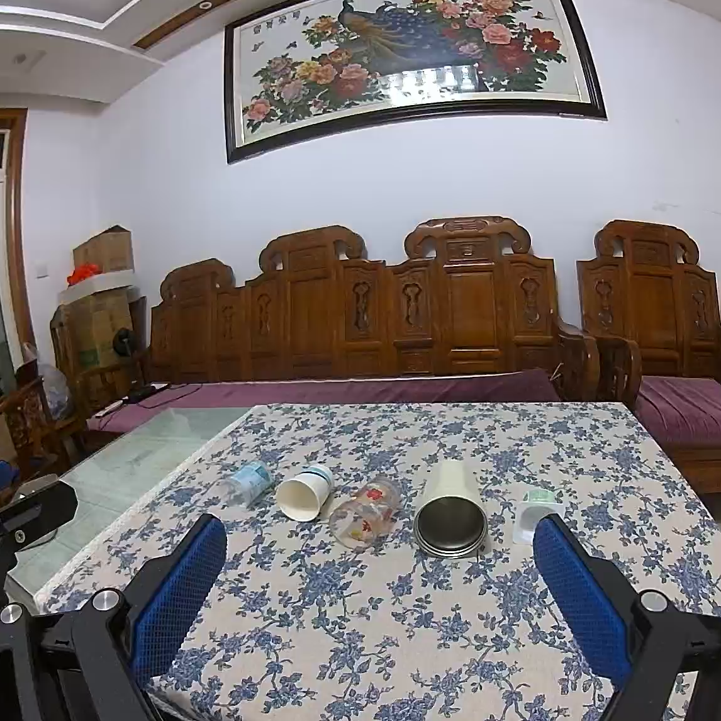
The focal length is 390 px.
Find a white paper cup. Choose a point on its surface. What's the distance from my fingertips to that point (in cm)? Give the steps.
Where the fingertips would meet: pixel (382, 518), depth ≈ 12.9 cm
White paper cup: pixel (303, 494), depth ≈ 55.3 cm
Ahead = object depth - fingertip depth = 55.3 - 12.9 = 42.4 cm
Right of the fingertips ≈ -11.3 cm
Down from the fingertips ≈ 8.5 cm
Distance = sqrt(ahead^2 + right^2 + down^2) = sqrt(42.4^2 + (-11.3)^2 + 8.5^2) = 44.7 cm
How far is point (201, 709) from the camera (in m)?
0.268
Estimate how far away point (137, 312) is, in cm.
201.6
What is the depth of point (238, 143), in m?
1.532
